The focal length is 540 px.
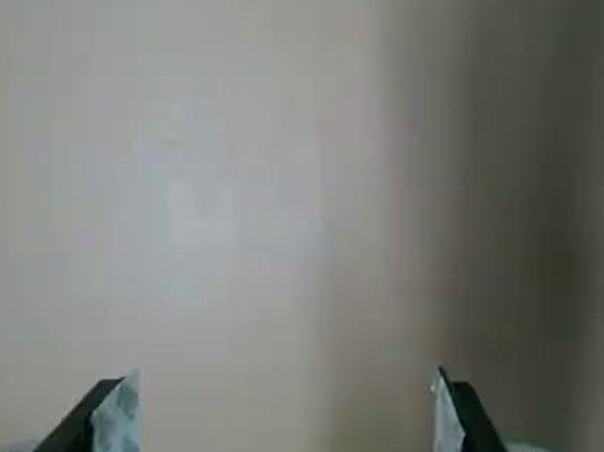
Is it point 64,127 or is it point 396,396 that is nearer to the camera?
point 64,127

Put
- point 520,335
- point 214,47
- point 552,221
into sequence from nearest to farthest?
point 214,47 < point 552,221 < point 520,335

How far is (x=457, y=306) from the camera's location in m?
0.593

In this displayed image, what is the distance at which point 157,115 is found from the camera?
0.541 m

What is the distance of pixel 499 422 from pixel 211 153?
46.0 centimetres

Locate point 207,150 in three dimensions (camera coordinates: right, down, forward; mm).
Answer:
(-97, -77, 551)

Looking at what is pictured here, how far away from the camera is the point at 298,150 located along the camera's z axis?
1.797 feet

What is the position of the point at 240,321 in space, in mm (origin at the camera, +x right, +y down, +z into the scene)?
(-69, 108, 607)

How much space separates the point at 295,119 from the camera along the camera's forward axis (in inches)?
21.18

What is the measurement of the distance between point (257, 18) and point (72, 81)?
0.640 feet

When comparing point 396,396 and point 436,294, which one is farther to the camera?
point 396,396

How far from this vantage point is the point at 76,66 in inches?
20.87

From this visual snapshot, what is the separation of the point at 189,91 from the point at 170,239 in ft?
0.519

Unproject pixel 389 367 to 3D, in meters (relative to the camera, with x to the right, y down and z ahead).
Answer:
(0.101, 0.163, 0.619)

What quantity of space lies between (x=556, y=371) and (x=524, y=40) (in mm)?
373

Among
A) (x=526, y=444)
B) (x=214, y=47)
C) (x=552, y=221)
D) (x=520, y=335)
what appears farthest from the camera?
(x=526, y=444)

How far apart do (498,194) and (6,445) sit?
0.655 meters

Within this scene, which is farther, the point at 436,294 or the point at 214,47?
the point at 436,294

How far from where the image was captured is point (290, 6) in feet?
1.661

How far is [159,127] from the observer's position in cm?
54.5

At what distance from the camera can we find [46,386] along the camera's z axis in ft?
2.104

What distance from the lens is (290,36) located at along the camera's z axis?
20.26 inches

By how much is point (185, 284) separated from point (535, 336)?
1.308 ft
